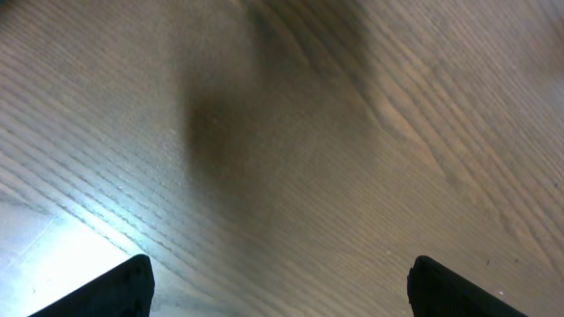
Please compute the straight-line distance between point (246, 52) and point (128, 309). (Unit: centimeters)
=> 18.2 centimeters
camera to point (11, 159) distance pls
(Unit: centimeters)
=> 18.2 centimeters
How far from point (94, 156) is point (300, 76) (centimeters)?
=> 15.1 centimeters
how far away is point (94, 156) from the camera in this shot
(Unit: centimeters)
=> 19.6 centimeters
distance from camera to point (300, 76) (centimeters)?
=> 23.6 centimeters
More than 3.9 centimeters between the camera and point (128, 309)?
=> yes
Along the viewing direction, how far away is point (246, 52) (centimeters)?
=> 22.2 centimeters
